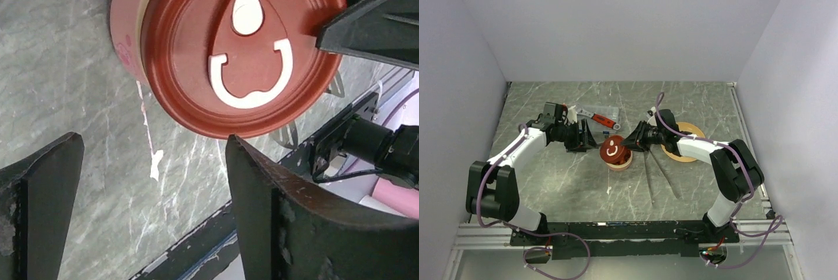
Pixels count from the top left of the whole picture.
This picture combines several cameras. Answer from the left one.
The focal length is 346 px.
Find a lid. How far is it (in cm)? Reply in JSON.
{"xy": [241, 33], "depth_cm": 17.5}
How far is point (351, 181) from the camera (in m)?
0.71
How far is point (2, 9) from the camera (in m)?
0.19
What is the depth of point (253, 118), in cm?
20.2
